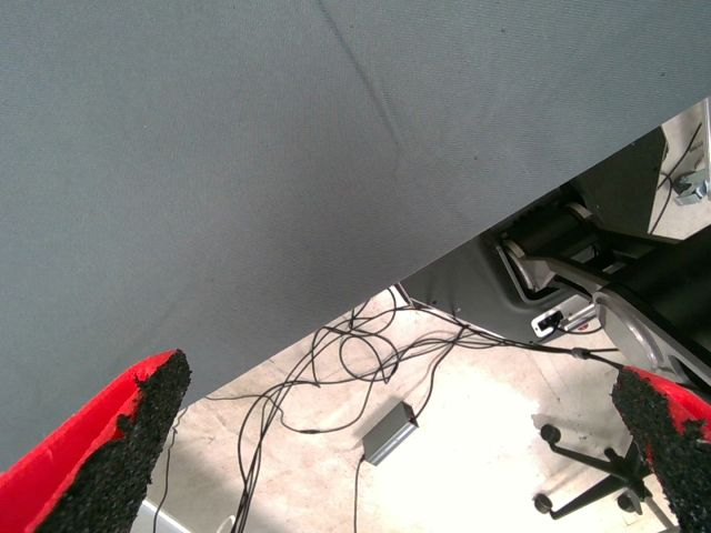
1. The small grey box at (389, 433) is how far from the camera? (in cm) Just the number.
142.5
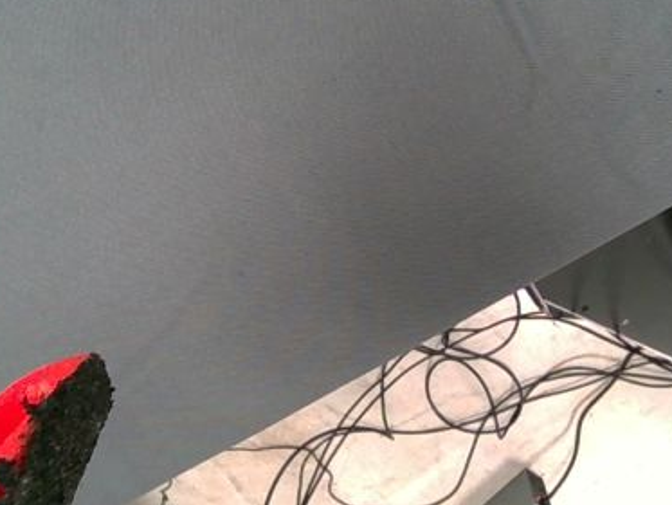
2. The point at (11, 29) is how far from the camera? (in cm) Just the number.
22.6
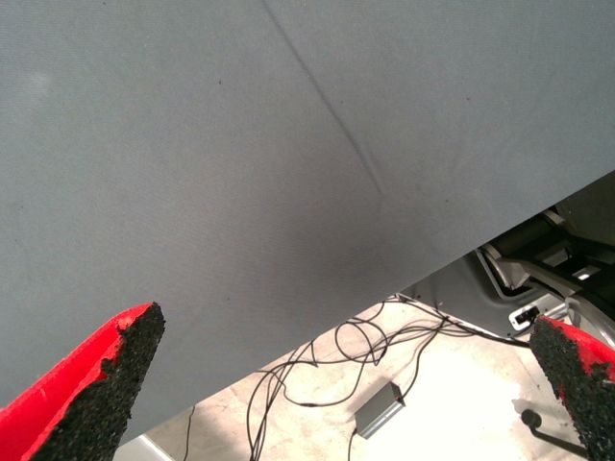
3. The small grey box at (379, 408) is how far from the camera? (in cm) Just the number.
138.7
